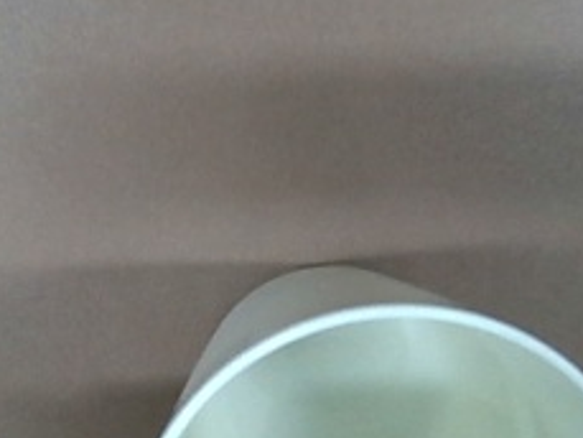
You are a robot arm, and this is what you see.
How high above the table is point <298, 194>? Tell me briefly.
It's 0.0 cm up.
